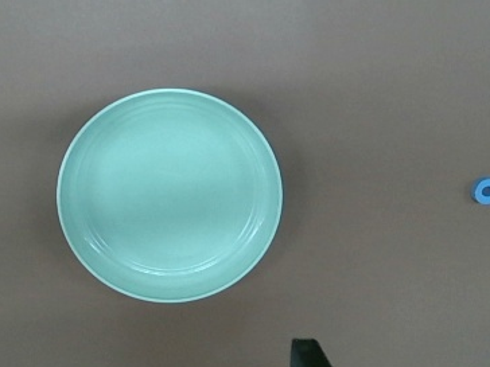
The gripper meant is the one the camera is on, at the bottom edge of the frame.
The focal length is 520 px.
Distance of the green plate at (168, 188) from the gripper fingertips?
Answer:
The green plate sits 12.5 inches from the gripper's fingertips.
